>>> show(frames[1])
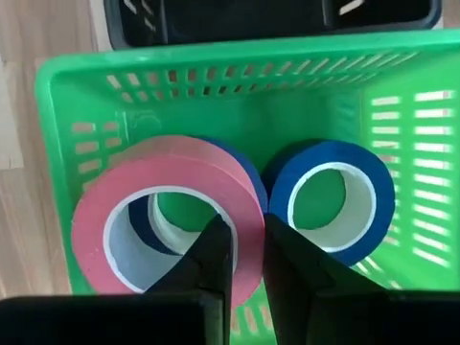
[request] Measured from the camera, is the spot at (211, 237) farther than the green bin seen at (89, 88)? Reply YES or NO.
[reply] NO.
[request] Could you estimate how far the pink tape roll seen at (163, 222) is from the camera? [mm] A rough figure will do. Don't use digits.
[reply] One hundred forty-seven millimetres.
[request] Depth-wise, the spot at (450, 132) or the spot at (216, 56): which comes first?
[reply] The spot at (216, 56).
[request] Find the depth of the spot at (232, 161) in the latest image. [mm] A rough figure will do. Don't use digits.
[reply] One hundred two millimetres.
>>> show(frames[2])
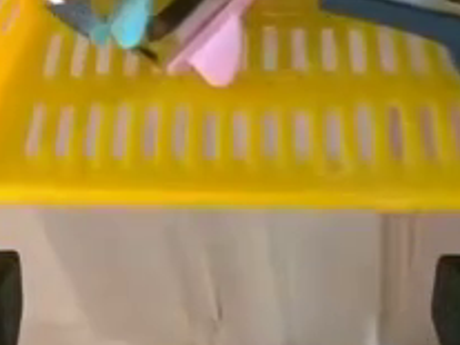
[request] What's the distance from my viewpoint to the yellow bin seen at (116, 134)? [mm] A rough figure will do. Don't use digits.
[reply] One hundred sixty-nine millimetres.
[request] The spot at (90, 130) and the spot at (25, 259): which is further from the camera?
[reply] The spot at (25, 259).
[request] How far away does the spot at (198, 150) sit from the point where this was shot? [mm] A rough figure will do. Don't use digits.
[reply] One hundred sixty-six millimetres.
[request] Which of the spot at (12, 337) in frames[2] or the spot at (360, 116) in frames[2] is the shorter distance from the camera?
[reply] The spot at (12, 337) in frames[2].
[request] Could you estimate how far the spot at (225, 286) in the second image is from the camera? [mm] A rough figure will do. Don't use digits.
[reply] Two hundred eighty-two millimetres.
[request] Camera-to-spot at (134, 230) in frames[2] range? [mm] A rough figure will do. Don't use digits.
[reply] Two hundred fifty-nine millimetres.
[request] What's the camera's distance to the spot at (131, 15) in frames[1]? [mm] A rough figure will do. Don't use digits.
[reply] One hundred four millimetres.
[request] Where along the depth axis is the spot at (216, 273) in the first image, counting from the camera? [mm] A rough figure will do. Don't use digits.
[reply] Sixty-six millimetres.
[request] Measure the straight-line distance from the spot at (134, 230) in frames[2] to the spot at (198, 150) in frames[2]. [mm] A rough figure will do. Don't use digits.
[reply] One hundred millimetres.
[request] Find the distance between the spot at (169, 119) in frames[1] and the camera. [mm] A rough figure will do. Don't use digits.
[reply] One hundred fifty-one millimetres.
